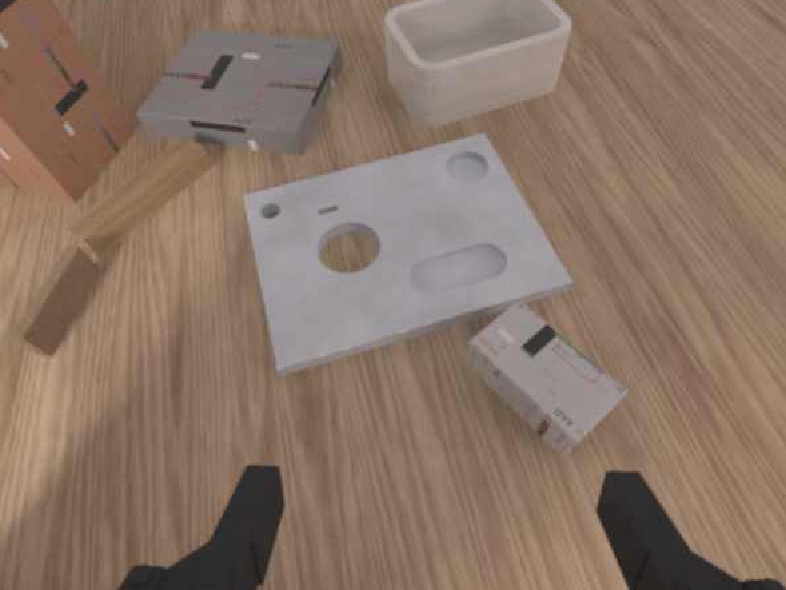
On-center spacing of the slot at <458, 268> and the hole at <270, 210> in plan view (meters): 0.129 m
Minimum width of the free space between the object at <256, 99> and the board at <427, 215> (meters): 0.032 m
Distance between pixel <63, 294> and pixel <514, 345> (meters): 0.257 m
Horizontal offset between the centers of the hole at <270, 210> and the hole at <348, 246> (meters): 0.061 m
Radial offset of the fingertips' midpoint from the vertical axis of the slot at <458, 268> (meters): 0.142 m
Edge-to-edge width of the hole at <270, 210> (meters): 0.013 m
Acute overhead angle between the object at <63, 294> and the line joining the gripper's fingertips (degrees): 81°
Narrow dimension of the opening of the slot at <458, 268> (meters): 0.026 m
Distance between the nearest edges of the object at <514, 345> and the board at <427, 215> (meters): 0.010 m
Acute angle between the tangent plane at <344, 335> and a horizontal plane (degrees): 0°
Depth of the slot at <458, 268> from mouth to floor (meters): 0.004 m
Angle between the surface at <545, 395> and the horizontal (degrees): 0°
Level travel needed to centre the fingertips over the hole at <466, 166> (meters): 0.226 m
